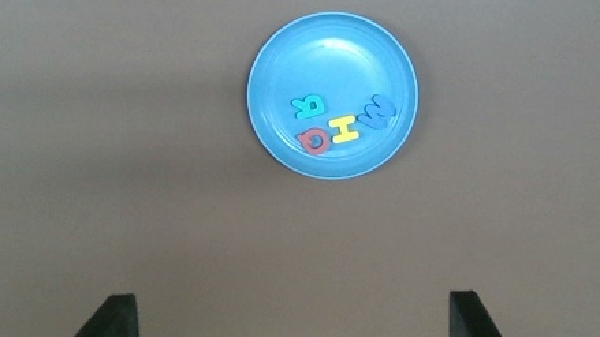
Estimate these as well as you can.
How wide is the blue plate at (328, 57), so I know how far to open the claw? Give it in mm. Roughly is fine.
The blue plate at (328, 57): about 200 millimeters.

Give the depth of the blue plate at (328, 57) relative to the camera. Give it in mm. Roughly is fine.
Somewhere near 622 millimeters.

